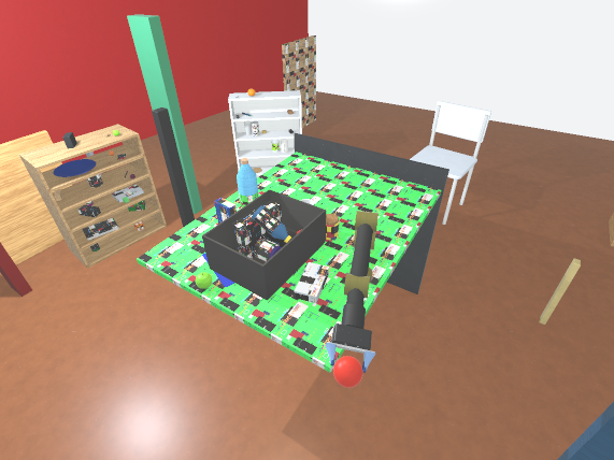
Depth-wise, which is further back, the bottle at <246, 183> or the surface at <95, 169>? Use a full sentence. Depth comparison of the bottle at <246, 183> and the surface at <95, 169>: the farther is the surface at <95, 169>.
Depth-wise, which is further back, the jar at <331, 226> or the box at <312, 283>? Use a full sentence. Depth comparison of the jar at <331, 226> and the box at <312, 283>: the farther is the jar.
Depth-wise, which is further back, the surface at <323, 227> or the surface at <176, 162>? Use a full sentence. Depth comparison of the surface at <323, 227> and the surface at <176, 162>: the farther is the surface at <176, 162>.
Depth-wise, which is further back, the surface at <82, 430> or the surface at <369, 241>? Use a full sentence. Depth comparison of the surface at <82, 430> and the surface at <369, 241>: the farther is the surface at <82, 430>.
